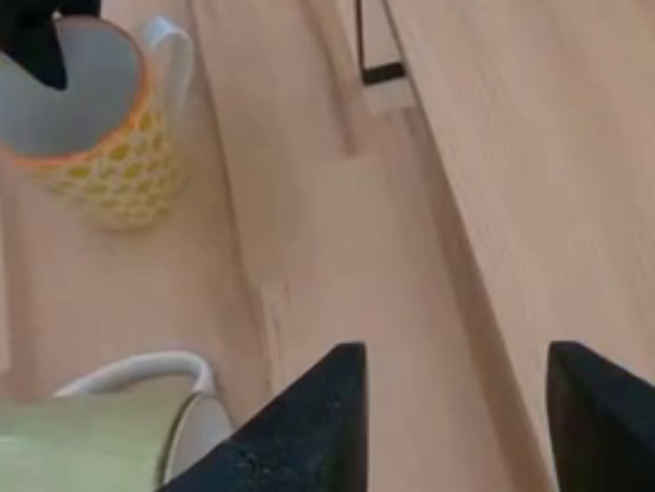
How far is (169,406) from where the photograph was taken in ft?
1.146

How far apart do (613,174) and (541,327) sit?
7.0cm

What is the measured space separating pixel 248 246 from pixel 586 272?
0.228 metres

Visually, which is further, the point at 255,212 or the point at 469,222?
the point at 255,212

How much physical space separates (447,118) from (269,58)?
8.85 inches

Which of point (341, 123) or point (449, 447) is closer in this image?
point (449, 447)

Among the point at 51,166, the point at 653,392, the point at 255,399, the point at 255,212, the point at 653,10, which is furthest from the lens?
the point at 255,212

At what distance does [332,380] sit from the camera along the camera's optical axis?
0.092m

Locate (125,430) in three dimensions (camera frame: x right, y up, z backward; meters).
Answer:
(-0.085, -0.079, -0.343)

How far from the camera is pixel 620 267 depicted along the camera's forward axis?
28.6 centimetres

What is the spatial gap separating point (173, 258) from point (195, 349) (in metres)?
0.057

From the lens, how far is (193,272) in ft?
1.516

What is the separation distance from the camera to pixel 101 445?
1.115 ft

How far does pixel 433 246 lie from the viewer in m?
0.453

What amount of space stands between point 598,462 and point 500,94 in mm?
252

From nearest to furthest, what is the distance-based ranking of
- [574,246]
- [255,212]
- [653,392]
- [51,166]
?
[653,392] < [574,246] < [51,166] < [255,212]

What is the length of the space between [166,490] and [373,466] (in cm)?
35.9

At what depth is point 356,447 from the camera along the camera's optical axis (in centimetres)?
9.0

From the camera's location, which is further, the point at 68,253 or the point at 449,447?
the point at 68,253

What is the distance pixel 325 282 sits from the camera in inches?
17.78

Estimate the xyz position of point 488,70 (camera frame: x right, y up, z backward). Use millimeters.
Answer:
(68, 73, -323)

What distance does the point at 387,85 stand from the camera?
49.7 cm

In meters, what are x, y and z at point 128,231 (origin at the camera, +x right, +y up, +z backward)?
(-0.117, 0.009, -0.476)
